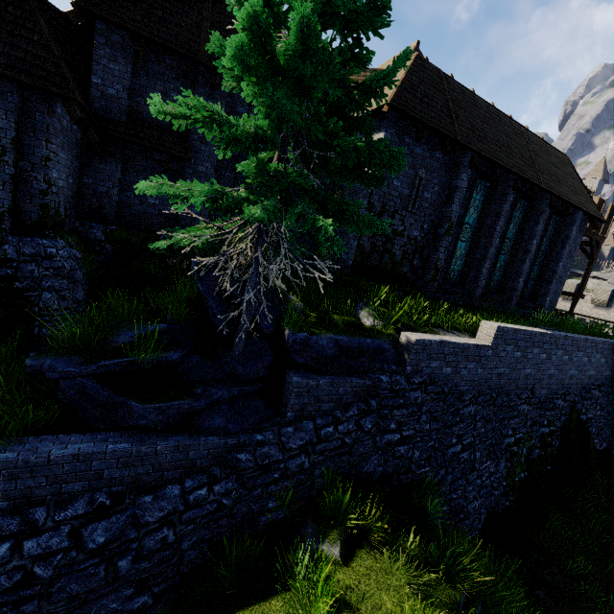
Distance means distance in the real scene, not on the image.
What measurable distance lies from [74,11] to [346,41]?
8.44 meters

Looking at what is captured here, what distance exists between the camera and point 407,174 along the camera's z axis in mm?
11547

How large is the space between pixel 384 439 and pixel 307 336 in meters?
3.27

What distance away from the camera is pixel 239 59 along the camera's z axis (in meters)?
3.96

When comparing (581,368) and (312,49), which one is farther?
(581,368)

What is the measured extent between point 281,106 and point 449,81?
12.5m

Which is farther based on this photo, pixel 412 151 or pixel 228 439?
pixel 412 151

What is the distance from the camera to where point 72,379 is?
573 centimetres

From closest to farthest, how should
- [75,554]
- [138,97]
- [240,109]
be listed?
[75,554], [138,97], [240,109]

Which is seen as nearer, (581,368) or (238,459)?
(238,459)

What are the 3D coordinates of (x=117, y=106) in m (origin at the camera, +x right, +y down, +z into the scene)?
(-5.98, -6.31, 9.69)

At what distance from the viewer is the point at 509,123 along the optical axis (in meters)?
14.8

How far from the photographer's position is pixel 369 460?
7.20 m

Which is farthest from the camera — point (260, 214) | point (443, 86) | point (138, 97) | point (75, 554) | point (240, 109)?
point (443, 86)

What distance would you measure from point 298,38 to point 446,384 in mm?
8196

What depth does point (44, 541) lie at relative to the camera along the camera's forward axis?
4.64 m

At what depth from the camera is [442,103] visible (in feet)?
39.0

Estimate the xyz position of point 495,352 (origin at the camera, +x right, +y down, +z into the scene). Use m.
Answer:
(5.56, 1.34, 9.05)

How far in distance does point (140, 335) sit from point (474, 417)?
9.28m

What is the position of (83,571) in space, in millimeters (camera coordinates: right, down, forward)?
(-3533, 4187, 4863)

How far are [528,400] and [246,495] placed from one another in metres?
9.81

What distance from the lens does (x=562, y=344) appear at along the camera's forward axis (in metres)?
10.6

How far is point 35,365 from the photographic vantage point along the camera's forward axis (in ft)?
16.9
